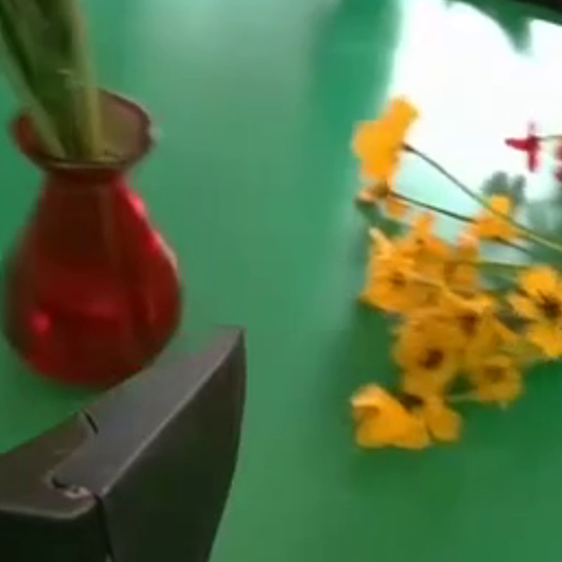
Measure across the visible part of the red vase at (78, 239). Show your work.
Physical size ≈ 4.7 cm
Edges: (18, 239), (162, 239)
Apparent size = 162 − 18 = 144 px
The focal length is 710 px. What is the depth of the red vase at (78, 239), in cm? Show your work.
Depth = focal length × physical size / apparent size = 710 × 4.7 / 144 = 23.2 cm
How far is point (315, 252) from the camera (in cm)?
35.8
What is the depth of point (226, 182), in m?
0.38
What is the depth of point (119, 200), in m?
0.22
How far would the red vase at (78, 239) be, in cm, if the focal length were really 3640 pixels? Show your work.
Depth = focal length × physical size / apparent size = 3640 × 4.7 / 144 = 118.8 cm
